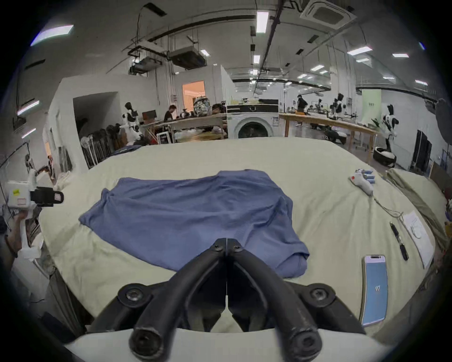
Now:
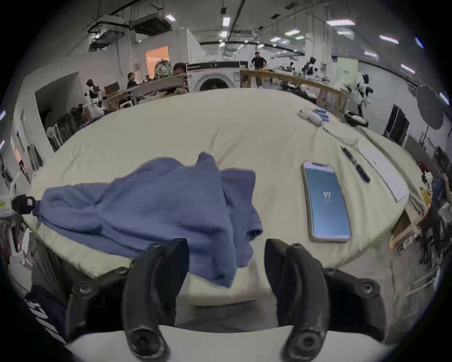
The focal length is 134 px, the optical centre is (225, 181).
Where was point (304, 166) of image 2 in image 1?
[365, 260]
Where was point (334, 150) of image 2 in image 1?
[385, 231]
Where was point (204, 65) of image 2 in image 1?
[243, 108]
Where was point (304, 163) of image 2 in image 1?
[365, 257]
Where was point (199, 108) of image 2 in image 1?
[252, 168]
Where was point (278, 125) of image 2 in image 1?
[338, 201]
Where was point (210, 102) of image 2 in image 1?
[261, 160]
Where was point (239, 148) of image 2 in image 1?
[312, 242]
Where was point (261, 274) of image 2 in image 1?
out of view
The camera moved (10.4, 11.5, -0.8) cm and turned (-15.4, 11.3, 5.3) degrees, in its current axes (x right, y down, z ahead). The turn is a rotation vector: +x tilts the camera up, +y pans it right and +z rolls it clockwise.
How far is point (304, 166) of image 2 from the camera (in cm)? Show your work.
In image 1: (365, 260)
Lens distortion: too large to triangulate
Estimated depth ~ 22.0 cm
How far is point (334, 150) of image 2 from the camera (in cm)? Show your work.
In image 1: (385, 231)
Lens distortion: too large to triangulate
Estimated depth ~ 26.7 cm
